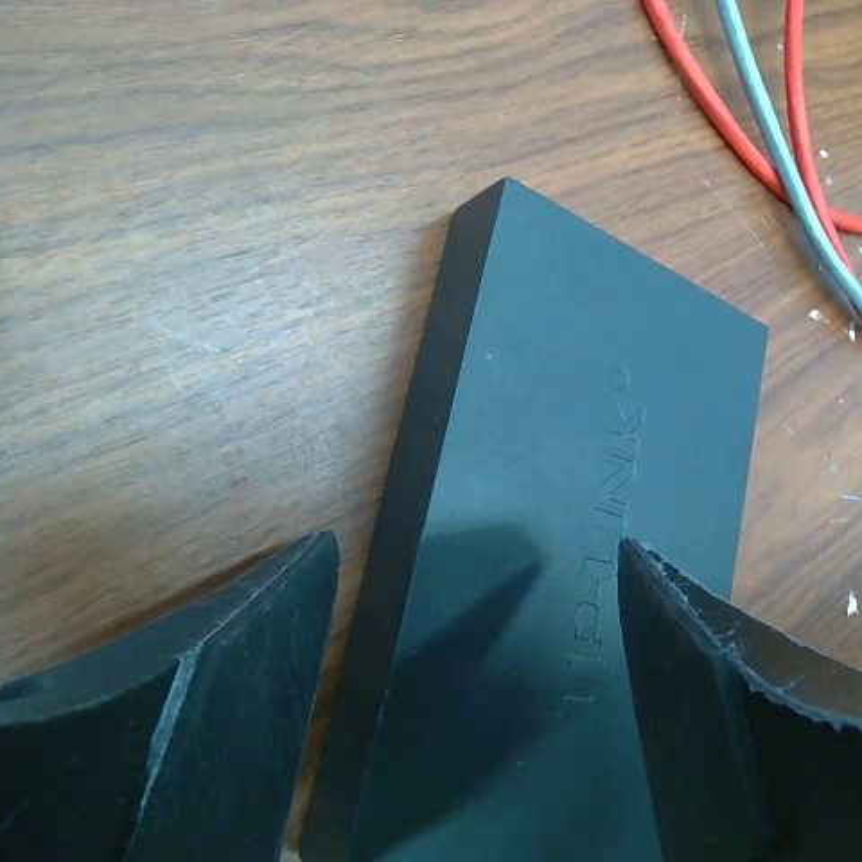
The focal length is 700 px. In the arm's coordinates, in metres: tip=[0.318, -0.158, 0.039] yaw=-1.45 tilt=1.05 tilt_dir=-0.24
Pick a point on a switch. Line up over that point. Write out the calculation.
Switch: pixel (557, 539)
Going straight down, the gripper lands at: (468, 551)
Gap right in the picture: about 0.023 m
Gap up in the picture: about 0.002 m
Picture right, in the arm's axes = (cos(yaw), sin(yaw)) = (cos(-1.45), sin(-1.45)) = (0.121, -0.993)
Picture up, in the arm's axes = (-sin(yaw), cos(yaw)) = (0.993, 0.121)
Move = gap right * picture right + gap up * picture up = 0.023 * (0.121, -0.993) + 0.002 * (0.993, 0.121) = (0.005, -0.023) m
Target = tip + move = (0.318, -0.158) + (0.005, -0.023) = (0.323, -0.181) m
Length of the move = sqrt(0.005^2 + (-0.023)^2) = 0.024 m
Lined up before the move (within 0.02 m)? 0.024 >= 0.02, so no
